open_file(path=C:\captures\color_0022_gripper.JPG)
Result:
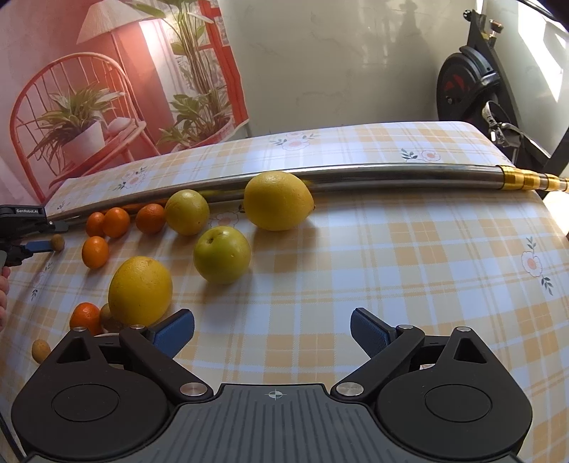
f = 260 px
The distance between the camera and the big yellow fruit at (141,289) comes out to 185 millimeters.
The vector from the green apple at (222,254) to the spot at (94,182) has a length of 420 millimeters.
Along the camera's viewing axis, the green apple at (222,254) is 200 millimeters out.
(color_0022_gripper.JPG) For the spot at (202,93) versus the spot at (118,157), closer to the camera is the spot at (118,157).
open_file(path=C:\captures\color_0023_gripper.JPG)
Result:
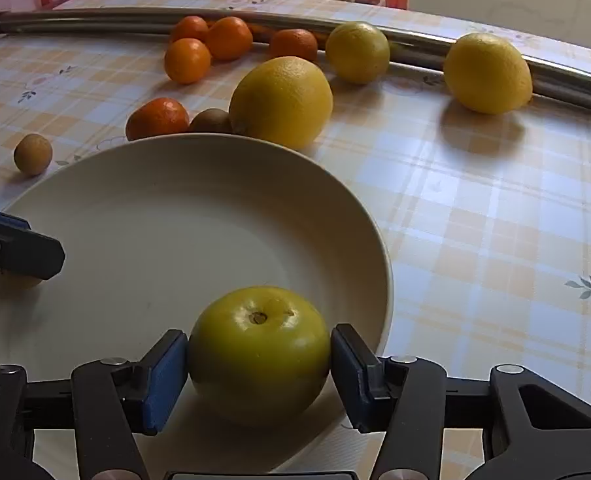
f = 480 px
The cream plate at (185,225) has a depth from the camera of 241 millimeters.
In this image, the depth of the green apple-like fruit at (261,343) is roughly 123 millimeters.
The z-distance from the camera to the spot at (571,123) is 303 millimeters.
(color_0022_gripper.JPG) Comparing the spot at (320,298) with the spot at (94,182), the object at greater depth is the spot at (94,182).
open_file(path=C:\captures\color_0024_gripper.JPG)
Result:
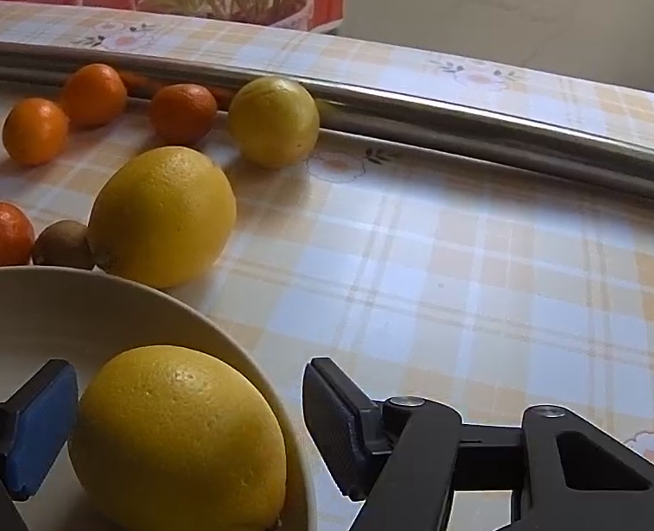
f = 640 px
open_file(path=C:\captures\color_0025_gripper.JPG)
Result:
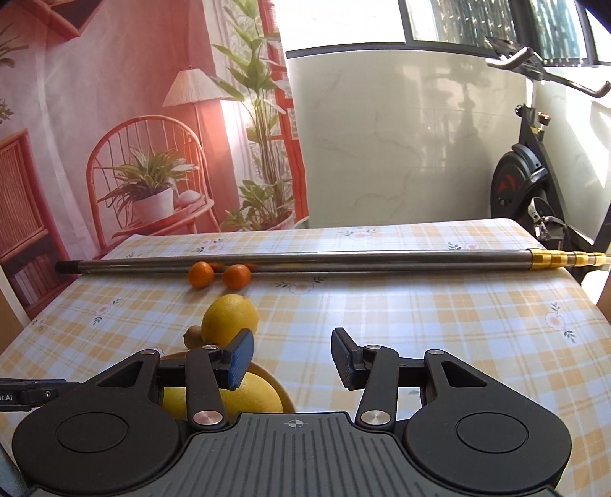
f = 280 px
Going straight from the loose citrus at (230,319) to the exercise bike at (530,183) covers 1079 millimeters.
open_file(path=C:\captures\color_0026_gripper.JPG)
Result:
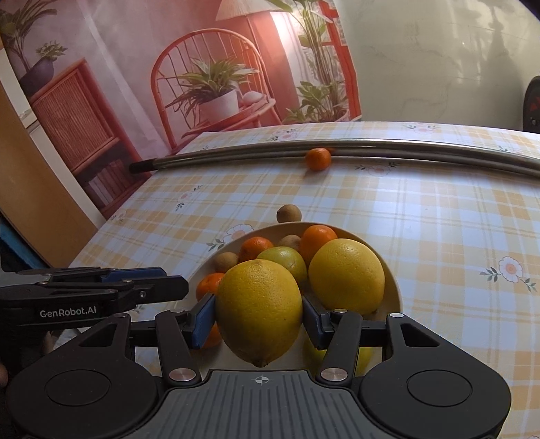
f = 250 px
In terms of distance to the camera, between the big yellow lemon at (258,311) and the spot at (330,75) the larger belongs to the spot at (330,75).
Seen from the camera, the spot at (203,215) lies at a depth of 373 millimeters.
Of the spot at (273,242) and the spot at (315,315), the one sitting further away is the spot at (273,242).
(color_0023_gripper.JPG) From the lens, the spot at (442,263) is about 223 millimeters away.
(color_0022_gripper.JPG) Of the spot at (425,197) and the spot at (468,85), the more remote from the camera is the spot at (468,85).
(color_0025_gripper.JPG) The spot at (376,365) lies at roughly 84 millimeters from the camera.
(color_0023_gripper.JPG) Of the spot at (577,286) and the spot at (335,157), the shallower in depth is the spot at (577,286).
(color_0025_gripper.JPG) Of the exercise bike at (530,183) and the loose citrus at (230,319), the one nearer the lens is the loose citrus.
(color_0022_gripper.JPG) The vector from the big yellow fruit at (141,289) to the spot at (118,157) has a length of 713 millimeters.
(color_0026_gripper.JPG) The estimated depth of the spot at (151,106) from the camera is 677 millimeters.
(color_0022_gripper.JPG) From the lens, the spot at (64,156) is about 551 millimeters away.
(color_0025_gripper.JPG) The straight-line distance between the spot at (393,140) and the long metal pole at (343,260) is 1130 millimeters.
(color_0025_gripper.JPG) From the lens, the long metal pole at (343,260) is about 367 millimeters away.
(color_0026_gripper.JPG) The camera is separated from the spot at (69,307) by 100 millimeters.
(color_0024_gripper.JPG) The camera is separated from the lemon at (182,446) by 152 millimeters.
